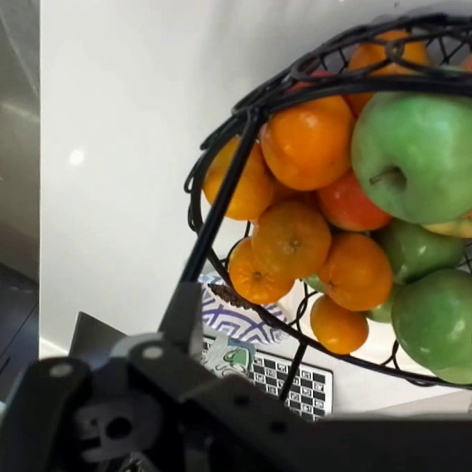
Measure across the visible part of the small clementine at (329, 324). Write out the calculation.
Real size: about 5.0 cm
Edge pixels: (310, 315), (365, 341)
Size in the image = sqrt((365 - 310)^2 + (341 - 315)^2) = 61 px
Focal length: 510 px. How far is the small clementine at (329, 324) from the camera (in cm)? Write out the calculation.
Depth = focal length * real size / size in the image = 510 * 5.0 / 61 = 41.8 cm
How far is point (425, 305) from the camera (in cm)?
35.2
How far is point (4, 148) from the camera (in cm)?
254.7
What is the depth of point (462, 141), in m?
0.218
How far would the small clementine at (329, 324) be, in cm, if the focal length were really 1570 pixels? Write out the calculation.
Depth = focal length * real size / size in the image = 1570 * 5.0 / 61 = 128.7 cm
